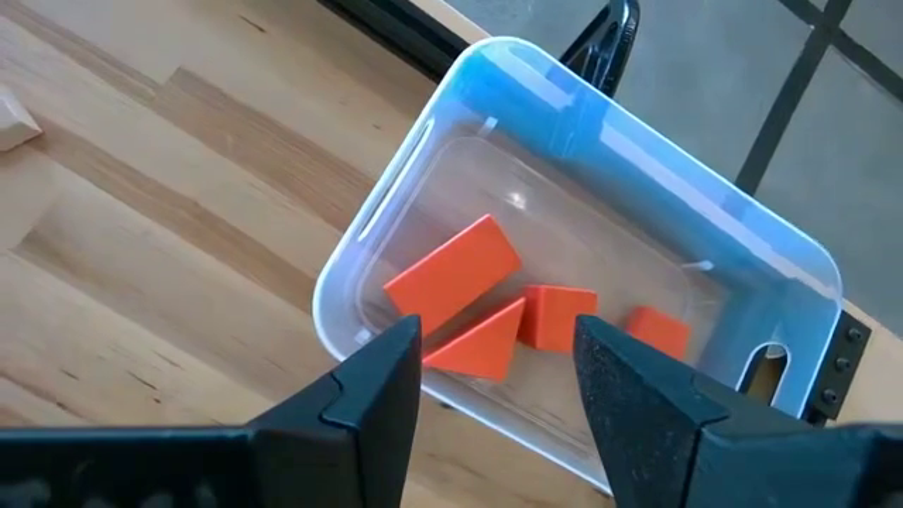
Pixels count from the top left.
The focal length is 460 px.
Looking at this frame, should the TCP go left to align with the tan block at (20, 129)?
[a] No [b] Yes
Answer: [b] Yes
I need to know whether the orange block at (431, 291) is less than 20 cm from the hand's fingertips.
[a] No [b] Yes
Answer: [b] Yes
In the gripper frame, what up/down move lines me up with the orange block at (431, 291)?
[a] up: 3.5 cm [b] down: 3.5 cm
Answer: [b] down: 3.5 cm
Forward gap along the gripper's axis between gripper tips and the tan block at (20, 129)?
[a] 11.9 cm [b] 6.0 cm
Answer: [a] 11.9 cm
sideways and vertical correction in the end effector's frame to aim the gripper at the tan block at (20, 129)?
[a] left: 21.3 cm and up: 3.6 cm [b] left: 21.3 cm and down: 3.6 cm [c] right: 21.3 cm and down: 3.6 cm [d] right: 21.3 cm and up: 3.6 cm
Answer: [a] left: 21.3 cm and up: 3.6 cm
